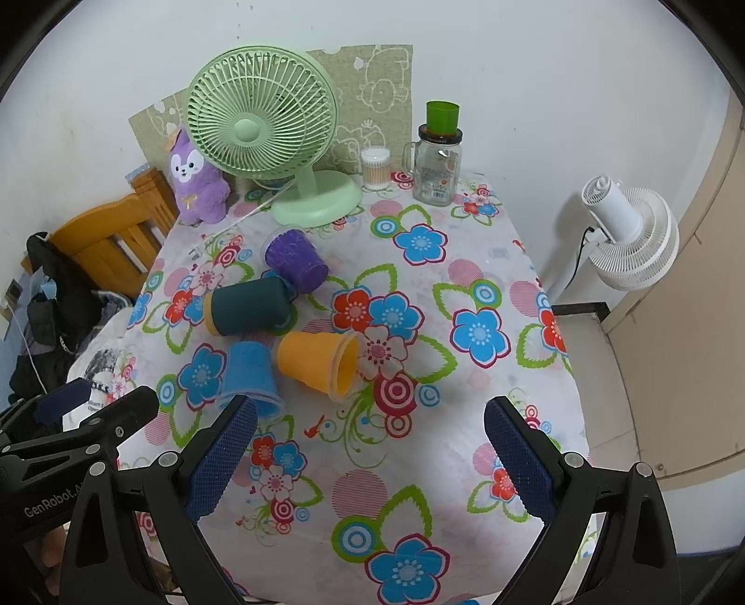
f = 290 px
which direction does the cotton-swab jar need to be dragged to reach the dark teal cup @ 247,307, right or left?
left

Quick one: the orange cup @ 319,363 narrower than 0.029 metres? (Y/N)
N.

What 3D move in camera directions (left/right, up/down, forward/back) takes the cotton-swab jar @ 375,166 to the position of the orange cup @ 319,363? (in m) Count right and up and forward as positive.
-0.059, -0.322, -0.202

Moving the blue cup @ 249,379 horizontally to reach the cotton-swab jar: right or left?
right

